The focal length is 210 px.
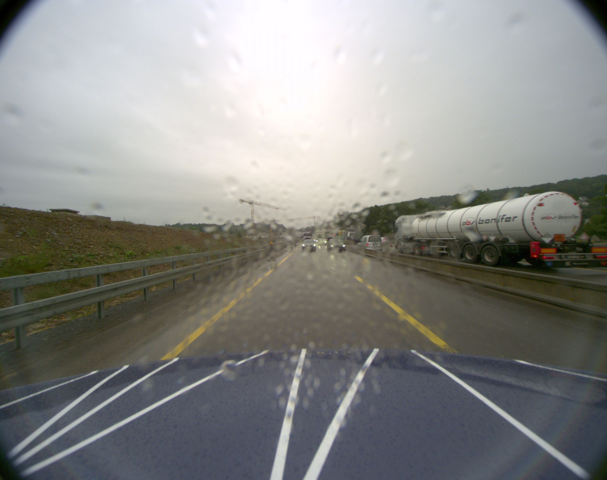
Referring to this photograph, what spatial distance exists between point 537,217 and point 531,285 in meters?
5.75

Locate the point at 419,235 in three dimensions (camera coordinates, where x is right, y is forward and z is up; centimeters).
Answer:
(967, 1797, 59)

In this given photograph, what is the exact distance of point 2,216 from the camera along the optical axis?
9800mm

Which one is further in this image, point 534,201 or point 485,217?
point 485,217

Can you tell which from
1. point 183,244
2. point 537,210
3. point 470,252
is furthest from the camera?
point 183,244

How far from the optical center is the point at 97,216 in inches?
639

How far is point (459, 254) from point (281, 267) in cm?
1077

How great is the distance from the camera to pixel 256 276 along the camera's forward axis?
1009cm

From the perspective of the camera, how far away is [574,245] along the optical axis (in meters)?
8.22

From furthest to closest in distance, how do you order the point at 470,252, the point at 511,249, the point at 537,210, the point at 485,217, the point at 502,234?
the point at 470,252
the point at 485,217
the point at 502,234
the point at 511,249
the point at 537,210

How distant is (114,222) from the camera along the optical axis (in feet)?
53.6

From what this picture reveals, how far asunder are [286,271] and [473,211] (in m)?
11.2

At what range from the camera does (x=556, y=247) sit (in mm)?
7968

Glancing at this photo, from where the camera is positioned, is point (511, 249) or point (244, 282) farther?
point (511, 249)

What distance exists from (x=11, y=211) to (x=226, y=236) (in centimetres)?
2445

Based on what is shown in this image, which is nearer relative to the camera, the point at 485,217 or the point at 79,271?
the point at 79,271

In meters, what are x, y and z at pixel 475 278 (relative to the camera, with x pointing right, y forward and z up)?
(5.26, 6.55, -1.11)

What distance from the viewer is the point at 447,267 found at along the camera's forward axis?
7.80 meters

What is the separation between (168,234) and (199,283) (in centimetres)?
1352

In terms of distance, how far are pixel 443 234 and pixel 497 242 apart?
12.6 feet

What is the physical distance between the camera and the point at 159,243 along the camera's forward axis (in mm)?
17101

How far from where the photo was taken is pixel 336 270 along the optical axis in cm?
1104

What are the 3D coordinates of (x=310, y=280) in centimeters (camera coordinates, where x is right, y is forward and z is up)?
(23, 860, -154)
